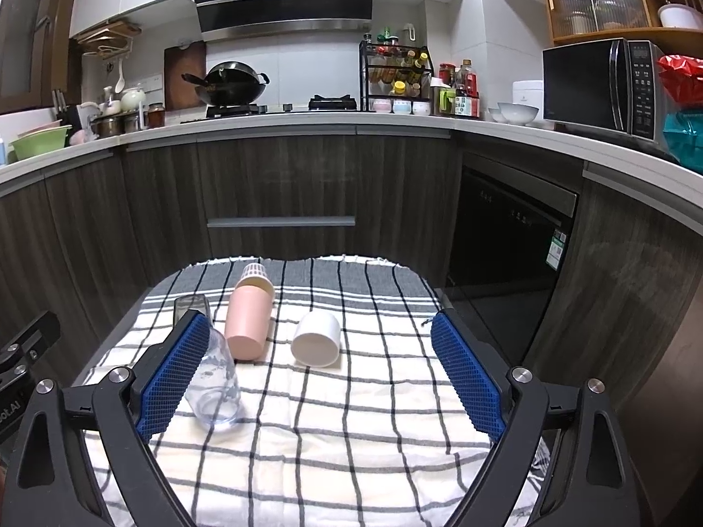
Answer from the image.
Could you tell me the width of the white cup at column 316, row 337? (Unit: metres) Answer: Somewhere near 0.062 metres.
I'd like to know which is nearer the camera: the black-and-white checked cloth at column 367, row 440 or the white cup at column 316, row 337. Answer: Looks like the black-and-white checked cloth.
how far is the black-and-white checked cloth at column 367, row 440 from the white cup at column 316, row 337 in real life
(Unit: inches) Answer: roughly 6.1 inches
